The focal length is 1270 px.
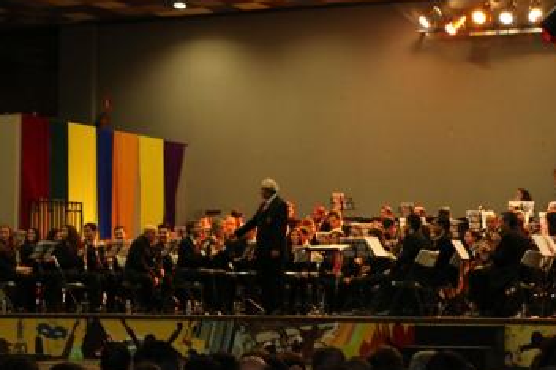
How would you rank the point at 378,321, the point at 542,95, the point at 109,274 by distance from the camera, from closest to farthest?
1. the point at 378,321
2. the point at 109,274
3. the point at 542,95

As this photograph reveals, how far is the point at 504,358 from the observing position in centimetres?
1071

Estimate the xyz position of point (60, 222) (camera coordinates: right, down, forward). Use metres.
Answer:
(-3.16, 0.54, 18.75)

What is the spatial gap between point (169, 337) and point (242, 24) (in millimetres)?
10396

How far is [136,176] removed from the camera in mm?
20177

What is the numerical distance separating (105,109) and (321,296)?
7075 millimetres

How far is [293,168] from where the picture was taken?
20958 mm

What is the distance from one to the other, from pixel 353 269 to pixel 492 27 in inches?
235

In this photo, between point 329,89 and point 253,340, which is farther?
point 329,89

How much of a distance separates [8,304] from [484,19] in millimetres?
8233

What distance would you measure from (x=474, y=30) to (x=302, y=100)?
314 centimetres

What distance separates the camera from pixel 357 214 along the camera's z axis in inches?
802

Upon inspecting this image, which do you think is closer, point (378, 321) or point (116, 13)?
point (378, 321)

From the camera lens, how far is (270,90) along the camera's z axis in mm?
21191

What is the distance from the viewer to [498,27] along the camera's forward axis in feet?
63.6

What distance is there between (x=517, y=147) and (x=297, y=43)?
161 inches

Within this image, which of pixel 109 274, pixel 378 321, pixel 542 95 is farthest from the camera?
pixel 542 95

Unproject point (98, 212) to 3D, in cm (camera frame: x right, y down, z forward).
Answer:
(-272, 42, 1953)

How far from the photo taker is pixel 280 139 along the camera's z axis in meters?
21.1

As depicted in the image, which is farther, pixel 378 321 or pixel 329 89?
pixel 329 89

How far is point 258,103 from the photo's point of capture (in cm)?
2132

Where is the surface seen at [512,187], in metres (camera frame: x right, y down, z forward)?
(3.59, 0.03, 19.33)

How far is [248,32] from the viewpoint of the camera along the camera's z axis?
70.2ft
